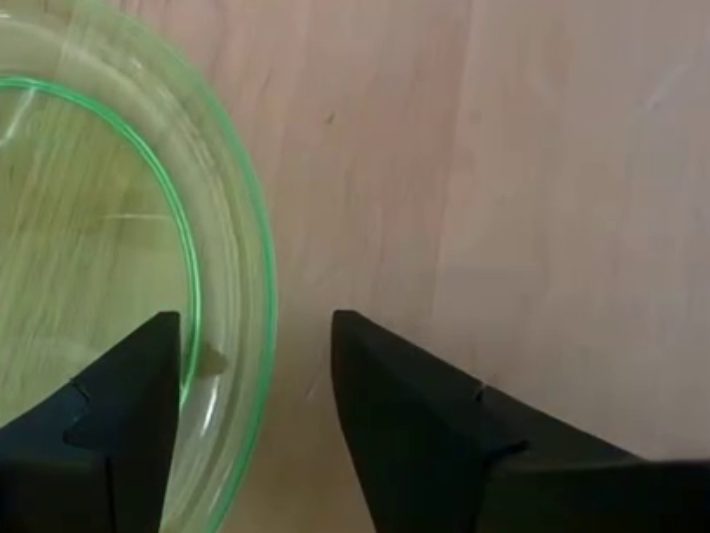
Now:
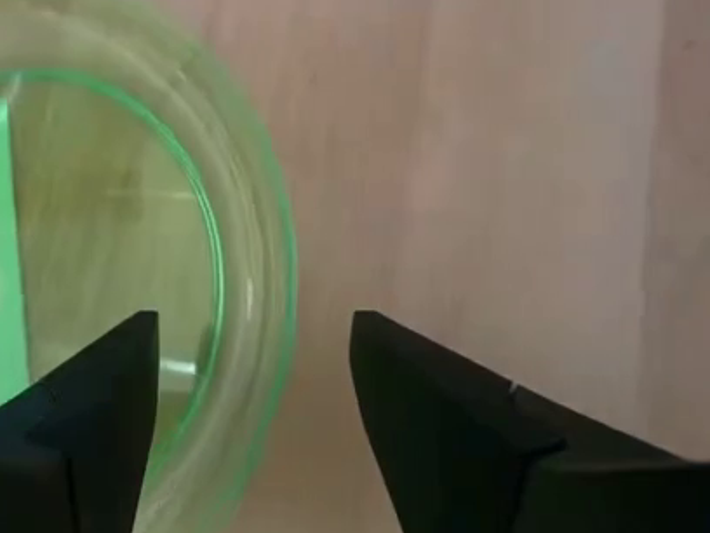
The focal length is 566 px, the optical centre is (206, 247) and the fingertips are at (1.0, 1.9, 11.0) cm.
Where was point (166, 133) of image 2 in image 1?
[153, 154]
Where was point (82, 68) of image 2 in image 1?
[69, 80]
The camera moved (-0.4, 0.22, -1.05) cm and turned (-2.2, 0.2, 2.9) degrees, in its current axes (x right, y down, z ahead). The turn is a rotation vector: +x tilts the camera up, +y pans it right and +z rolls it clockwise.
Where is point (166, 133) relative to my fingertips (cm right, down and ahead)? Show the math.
Match in image 1: (153, 154)
Lens distortion: small
Corrected for the turn = (153, 154) rotated by (2.2, -0.2, -2.9) degrees = (145, 134)
Disparity in x = 145 - 166 = -21 px
Pixels from centre = 145 - 206 = -61 px
Depth = (focal length * move right - pixels from centre * move ahead) / disparity = (566 * (-0.4) - (-61) * (-1.05)) / (-21) = (-226.4 - 64.05) / (-21) = -290.45 / (-21) = 13.8 cm
Right of the camera = (x - centre x) * depth / focal length = (166 - 206) * 13.8 / 566 = -1.0 cm
Down from the camera = (y - centre y) * depth / focal length = (133 - 247) * 13.8 / 566 = -2.8 cm
Offset = (right, down, depth) - fingertips = (-1.0, -2.8, 13.8) - (1.0, 1.9, 11.0) = (-2.0, -4.7, 2.8) cm
Between the fingers? no
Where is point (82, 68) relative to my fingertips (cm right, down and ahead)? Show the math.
Match in image 1: (69, 80)
Lens distortion: small
Corrected for the turn = (69, 80) rotated by (2.2, -0.2, -2.9) degrees = (56, 63)
Disparity in x = 56 - 82 = -26 px
Pixels from centre = 56 - 206 = -150 px
Depth = (focal length * move right - pixels from centre * move ahead) / disparity = (566 * (-0.4) - (-150) * (-1.05)) / (-26) = (-226.4 - 157.5) / (-26) = -383.9 / (-26) = 14.8 cm
Right of the camera = (x - centre x) * depth / focal length = (82 - 206) * 14.8 / 566 = -3.2 cm
Down from the camera = (y - centre y) * depth / focal length = (68 - 247) * 14.8 / 566 = -4.7 cm
Offset = (right, down, depth) - fingertips = (-3.2, -4.7, 14.8) - (1.0, 1.9, 11.0) = (-4.2, -6.6, 3.8) cm
Between the fingers? no
